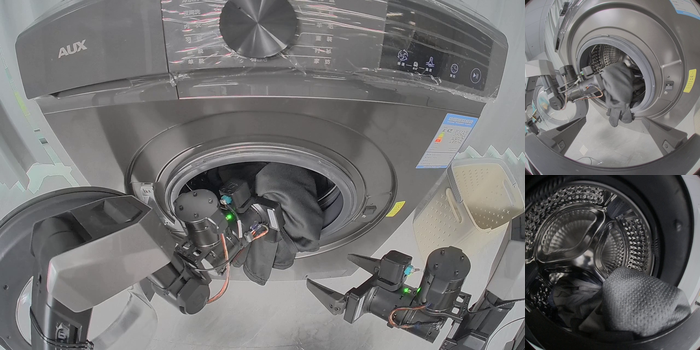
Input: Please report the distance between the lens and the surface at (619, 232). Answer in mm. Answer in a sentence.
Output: Relative to the camera, the surface at (619, 232) sits at a depth of 317 mm.
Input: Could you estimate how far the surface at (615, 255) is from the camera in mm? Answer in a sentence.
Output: The image puts the surface at (615, 255) at a depth of 373 mm.
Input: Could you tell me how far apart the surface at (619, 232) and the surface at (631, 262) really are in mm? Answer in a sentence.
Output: Taking depth into account, the surface at (619, 232) and the surface at (631, 262) are 197 mm apart.
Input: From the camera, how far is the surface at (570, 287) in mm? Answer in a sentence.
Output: From the lens, the surface at (570, 287) is about 154 mm away.
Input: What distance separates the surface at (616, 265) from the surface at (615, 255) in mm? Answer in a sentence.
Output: The distance from the surface at (616, 265) to the surface at (615, 255) is 65 mm.
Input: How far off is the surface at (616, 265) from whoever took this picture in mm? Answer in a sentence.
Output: From the viewpoint of this photo, the surface at (616, 265) is 381 mm away.
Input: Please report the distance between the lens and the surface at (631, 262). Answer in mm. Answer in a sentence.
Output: The surface at (631, 262) lies at roughly 345 mm from the camera.
